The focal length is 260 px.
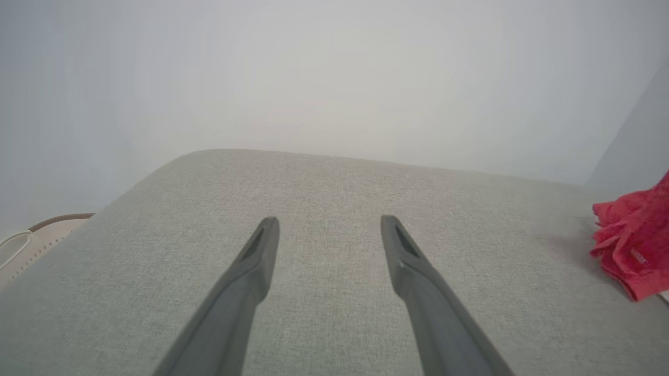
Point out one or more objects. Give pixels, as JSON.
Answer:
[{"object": "wall", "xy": [335, 78]}]

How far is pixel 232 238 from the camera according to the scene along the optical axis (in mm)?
260

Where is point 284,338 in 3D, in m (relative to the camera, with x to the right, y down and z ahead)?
(-0.036, 0.117, 0.185)

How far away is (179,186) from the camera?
35.1 cm

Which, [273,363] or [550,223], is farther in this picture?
[550,223]

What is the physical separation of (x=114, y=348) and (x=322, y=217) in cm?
19.9

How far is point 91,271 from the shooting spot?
23.1cm

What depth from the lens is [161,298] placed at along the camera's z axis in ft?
0.682

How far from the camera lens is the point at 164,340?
18.1 cm

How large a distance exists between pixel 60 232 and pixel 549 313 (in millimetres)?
888

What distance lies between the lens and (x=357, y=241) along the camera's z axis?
253 mm

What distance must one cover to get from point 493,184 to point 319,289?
0.269 metres

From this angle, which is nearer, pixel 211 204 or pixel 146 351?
pixel 146 351

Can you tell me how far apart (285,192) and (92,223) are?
0.748 ft

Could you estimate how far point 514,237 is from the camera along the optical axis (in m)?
0.255

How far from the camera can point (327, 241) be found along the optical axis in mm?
254

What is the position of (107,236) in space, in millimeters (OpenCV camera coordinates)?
(-249, 62, 270)
